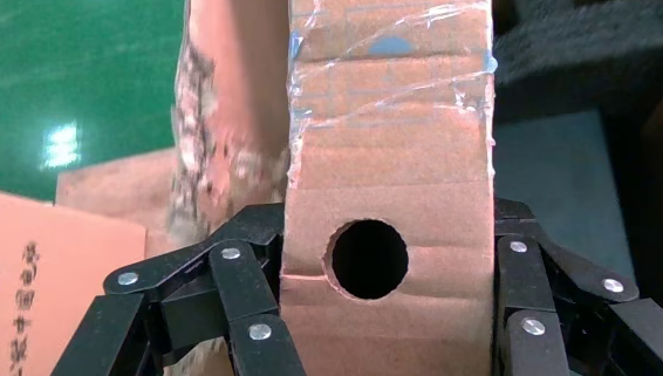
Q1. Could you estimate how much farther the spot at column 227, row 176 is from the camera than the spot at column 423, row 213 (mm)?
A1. 140

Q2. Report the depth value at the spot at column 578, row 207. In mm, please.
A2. 404

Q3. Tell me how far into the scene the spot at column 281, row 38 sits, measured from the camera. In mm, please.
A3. 338

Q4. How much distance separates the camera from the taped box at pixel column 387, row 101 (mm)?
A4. 123

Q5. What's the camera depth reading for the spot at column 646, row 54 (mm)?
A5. 325

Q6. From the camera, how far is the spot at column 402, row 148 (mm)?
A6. 121

